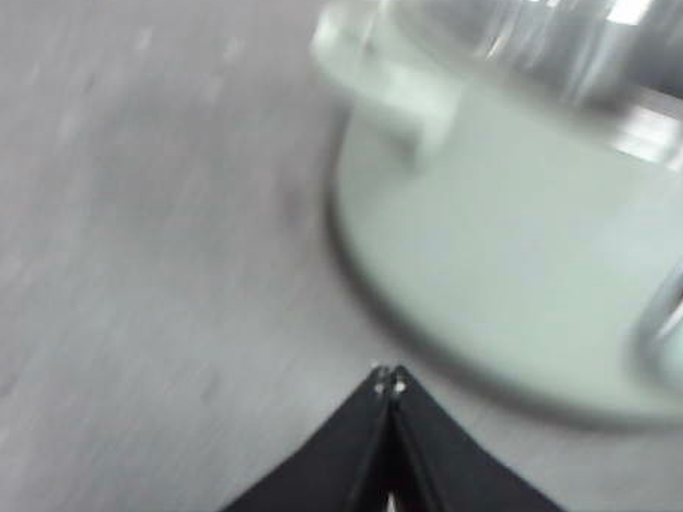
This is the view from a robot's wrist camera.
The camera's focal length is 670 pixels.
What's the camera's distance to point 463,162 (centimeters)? 24.2
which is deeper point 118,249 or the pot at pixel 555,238 point 118,249
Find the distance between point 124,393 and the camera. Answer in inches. 10.6
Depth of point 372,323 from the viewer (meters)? 0.322
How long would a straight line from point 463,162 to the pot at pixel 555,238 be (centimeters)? 4.3
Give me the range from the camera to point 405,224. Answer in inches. 10.8
